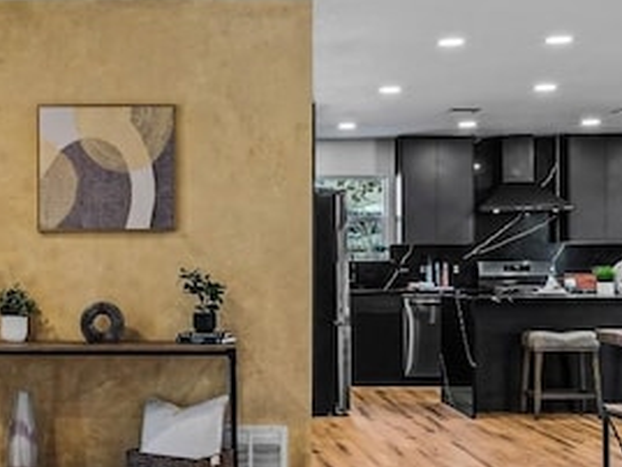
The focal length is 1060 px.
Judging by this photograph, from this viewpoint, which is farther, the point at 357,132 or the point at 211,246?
the point at 357,132

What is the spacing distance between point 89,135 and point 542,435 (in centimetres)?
403

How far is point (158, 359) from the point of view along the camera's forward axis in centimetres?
493

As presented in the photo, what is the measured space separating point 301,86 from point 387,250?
578 cm

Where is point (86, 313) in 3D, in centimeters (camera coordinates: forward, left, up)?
(472, 102, -36)

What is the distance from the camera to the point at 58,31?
16.3 ft

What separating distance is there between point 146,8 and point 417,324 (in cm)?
585

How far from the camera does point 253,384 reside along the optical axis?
4.99 meters

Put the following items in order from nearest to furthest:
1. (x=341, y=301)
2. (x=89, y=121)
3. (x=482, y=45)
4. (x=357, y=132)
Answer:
(x=89, y=121)
(x=482, y=45)
(x=341, y=301)
(x=357, y=132)

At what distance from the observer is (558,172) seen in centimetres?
1065

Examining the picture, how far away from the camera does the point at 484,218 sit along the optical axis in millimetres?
10718

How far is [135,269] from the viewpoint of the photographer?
496cm

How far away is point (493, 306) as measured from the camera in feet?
27.5

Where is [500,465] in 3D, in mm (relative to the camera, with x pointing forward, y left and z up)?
(6286, -1086, -1350)

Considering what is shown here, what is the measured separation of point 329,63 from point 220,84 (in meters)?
1.87

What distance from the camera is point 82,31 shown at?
4990 millimetres

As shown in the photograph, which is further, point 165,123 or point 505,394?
point 505,394

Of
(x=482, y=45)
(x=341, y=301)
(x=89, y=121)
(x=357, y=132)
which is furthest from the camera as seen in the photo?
(x=357, y=132)

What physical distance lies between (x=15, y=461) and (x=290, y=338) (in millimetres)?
1392

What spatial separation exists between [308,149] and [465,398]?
457 cm

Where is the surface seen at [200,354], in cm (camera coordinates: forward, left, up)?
(470, 50, -54)

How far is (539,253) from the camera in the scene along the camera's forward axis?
35.5 ft

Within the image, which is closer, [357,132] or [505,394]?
[505,394]
